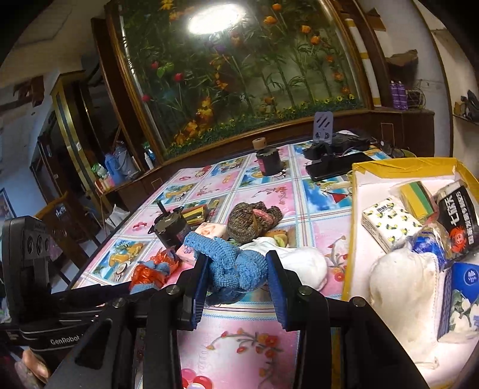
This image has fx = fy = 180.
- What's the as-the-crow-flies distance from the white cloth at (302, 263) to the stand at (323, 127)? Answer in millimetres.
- 342 millimetres
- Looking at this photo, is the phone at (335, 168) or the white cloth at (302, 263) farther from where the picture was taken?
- the phone
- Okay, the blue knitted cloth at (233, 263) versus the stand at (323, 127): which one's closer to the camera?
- the blue knitted cloth
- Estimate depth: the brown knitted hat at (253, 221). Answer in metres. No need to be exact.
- 0.25 metres
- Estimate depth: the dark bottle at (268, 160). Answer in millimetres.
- 426 millimetres
